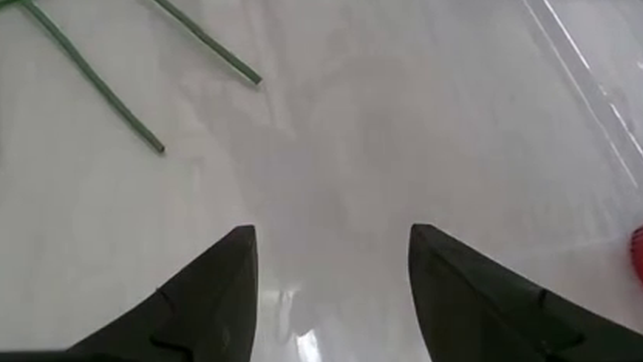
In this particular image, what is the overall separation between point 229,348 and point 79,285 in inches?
5.93

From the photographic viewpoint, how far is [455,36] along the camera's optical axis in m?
0.320

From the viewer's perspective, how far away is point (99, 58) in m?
0.256

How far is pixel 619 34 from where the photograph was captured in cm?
35.4

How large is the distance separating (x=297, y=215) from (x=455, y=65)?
0.145 metres

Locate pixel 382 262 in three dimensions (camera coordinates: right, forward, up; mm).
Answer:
(28, 235, -37)

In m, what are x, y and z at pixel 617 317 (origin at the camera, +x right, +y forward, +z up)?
(0.140, 0.247, -0.065)

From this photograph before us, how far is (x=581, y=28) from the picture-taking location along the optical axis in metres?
0.350

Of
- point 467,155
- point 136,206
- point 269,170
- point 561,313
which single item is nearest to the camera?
point 561,313

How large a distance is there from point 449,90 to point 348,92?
62 millimetres

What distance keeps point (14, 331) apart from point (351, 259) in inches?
5.59

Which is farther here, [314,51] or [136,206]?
[314,51]

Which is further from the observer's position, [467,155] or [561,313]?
[467,155]

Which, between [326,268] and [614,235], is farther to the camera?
[614,235]

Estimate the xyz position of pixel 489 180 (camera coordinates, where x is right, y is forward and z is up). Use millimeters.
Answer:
(88, 271, 1)

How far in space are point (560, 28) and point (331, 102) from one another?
0.600 ft

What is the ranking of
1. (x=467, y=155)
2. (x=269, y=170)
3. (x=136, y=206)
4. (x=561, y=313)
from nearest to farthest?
1. (x=561, y=313)
2. (x=136, y=206)
3. (x=269, y=170)
4. (x=467, y=155)

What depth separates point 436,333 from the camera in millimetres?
92

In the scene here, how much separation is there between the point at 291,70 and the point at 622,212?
0.640 feet

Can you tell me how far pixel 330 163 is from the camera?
0.255 meters

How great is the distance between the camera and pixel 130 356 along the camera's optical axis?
5.5 cm

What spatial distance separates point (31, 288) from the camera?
0.196 metres

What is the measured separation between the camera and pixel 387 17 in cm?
31.5
